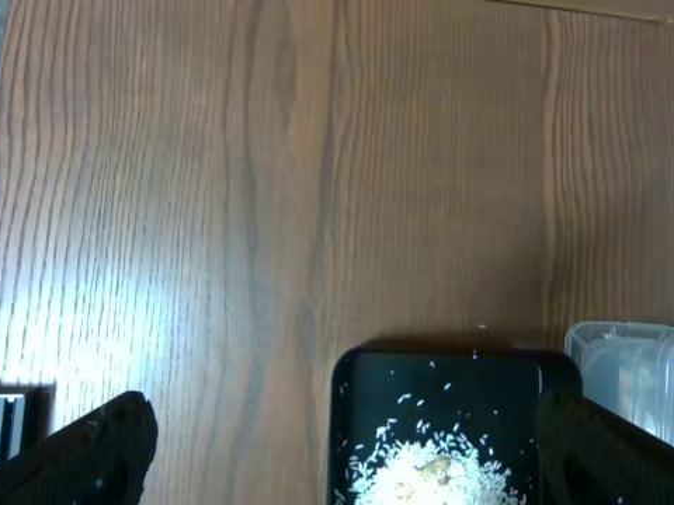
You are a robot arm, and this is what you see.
**Question:** What's the range from the camera to the black tray at <499, 380>?
**Answer:** Looks like 37.1 centimeters.

**Question:** Looking at the gripper, is the black tray at <499, 380> off to its left or its right?
**Answer:** My answer: right.

